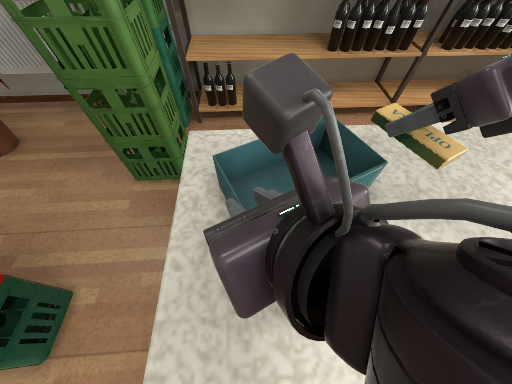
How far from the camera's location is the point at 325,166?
42.5 cm

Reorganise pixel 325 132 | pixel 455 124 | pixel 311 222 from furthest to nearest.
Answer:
pixel 325 132
pixel 455 124
pixel 311 222

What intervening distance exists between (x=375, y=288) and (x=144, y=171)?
147.5 centimetres

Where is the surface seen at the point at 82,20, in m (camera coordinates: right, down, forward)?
(-0.570, -0.563, 0.676)

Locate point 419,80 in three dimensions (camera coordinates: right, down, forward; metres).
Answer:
(1.506, -1.027, 1.896)

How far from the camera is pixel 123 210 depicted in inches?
49.06

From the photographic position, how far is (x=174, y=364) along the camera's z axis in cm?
24.7

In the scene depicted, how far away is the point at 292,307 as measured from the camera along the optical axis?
9.3 cm

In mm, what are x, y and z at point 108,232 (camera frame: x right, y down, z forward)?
(-835, 229, 1165)

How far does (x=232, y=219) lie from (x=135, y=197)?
1369mm

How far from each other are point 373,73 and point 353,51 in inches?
25.70

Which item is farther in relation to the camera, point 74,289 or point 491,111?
point 74,289

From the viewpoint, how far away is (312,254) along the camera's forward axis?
8.9 cm

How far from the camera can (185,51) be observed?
1409 mm

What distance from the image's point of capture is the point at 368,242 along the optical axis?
0.076 meters

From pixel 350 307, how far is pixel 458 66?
2.793 meters

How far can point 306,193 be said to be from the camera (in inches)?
3.37

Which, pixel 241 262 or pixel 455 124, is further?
pixel 455 124

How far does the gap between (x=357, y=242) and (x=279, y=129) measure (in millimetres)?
52

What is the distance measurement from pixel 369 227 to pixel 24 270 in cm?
160.1

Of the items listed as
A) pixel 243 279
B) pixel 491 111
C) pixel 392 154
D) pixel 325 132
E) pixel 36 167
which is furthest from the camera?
pixel 36 167

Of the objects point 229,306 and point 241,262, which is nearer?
point 241,262

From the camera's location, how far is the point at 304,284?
87mm
